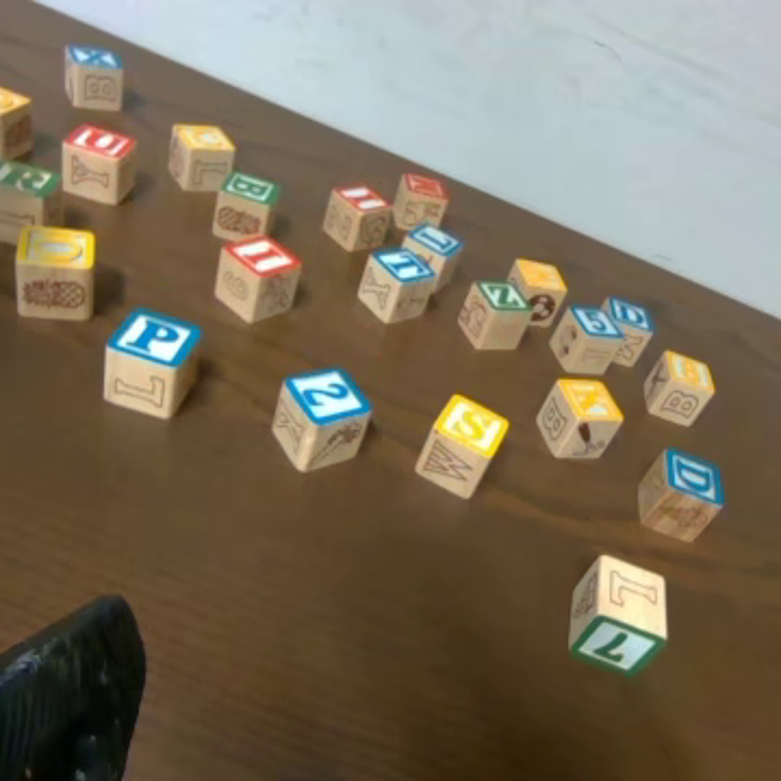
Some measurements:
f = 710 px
distance from the yellow-faced cube located at [469, 430] to the pale-sided cube located at [324, 404]? No need to be exact.
The distance is about 7 cm.
How wide does the yellow-faced cube located at [469, 430] measure? No need to be exact.
Just about 3 cm.
How long is the yellow-faced cube located at [469, 430] in actual size? No need to be exact.
Roughly 4 cm.
For my lab report, what is the width of the pale-sided cube located at [324, 404]? No need to be exact.
Close to 4 cm.
Estimate the distance from the camera to the pale-sided cube located at [324, 404]. No need to be exact.
Approximately 30 cm.
